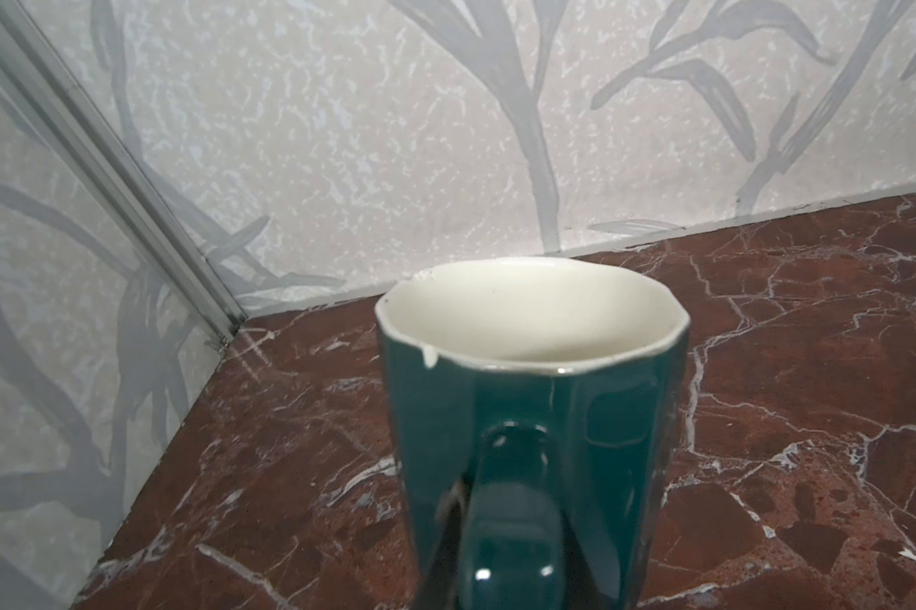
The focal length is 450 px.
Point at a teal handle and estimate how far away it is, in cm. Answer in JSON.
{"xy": [510, 575], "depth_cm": 6.3}
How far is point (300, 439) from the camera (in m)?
0.354
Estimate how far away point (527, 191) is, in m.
0.459
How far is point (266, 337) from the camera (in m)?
0.463
